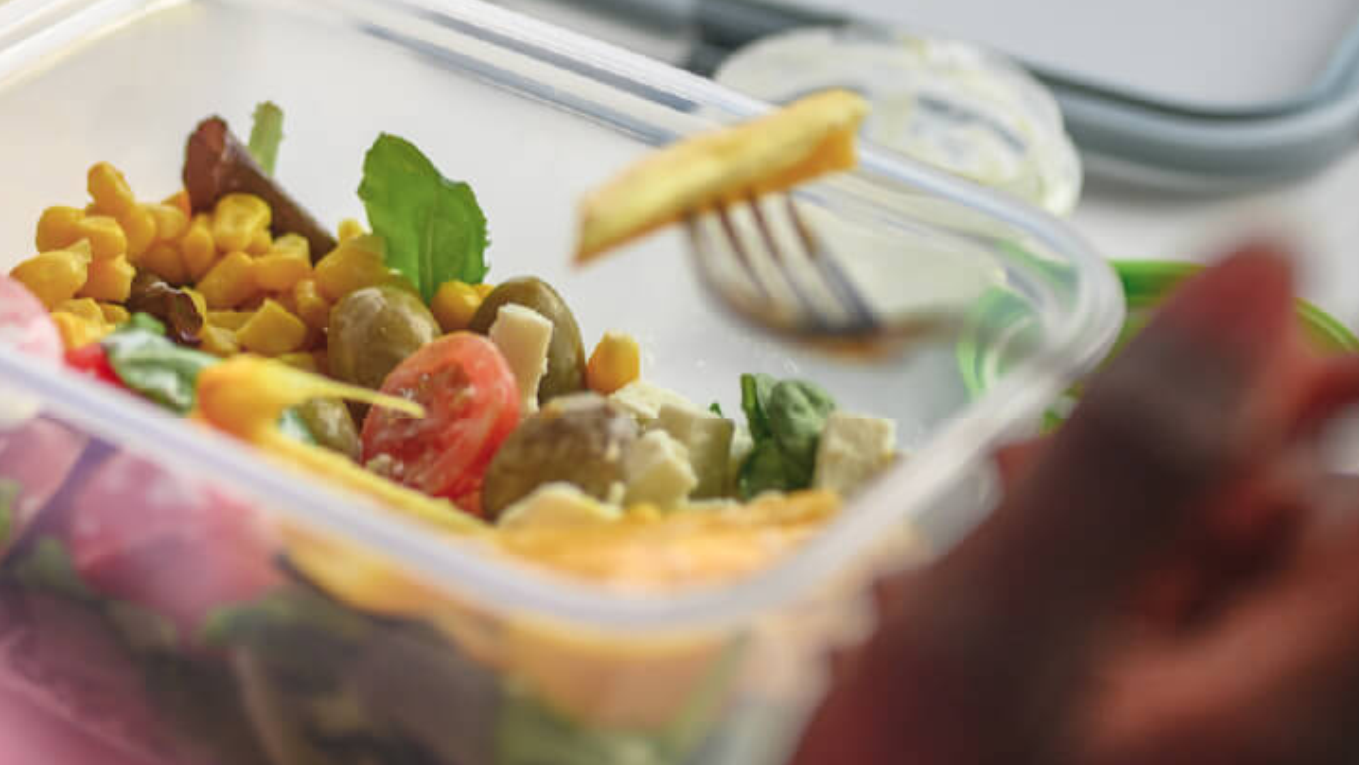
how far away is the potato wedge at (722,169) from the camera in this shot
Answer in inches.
Its depth is about 24.0in.

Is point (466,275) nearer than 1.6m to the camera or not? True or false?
True

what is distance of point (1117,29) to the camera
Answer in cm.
The depth is 79.5cm.

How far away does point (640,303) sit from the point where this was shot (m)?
Its depth is about 0.662m.

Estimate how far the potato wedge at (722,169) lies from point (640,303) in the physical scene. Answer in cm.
Estimated: 5.8cm.

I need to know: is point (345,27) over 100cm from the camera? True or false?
False

